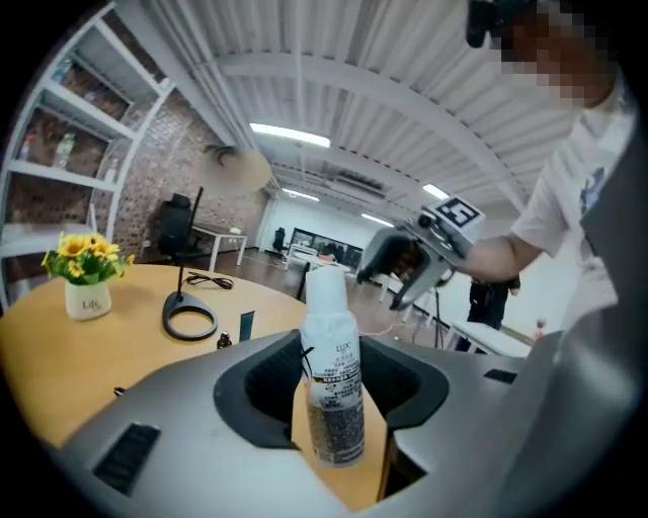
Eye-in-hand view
- pixel (447,321) depth beyond pixel (465,210) (m): 2.8
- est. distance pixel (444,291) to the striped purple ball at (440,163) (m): Not in the image
- white plastic spray bottle in view: Yes
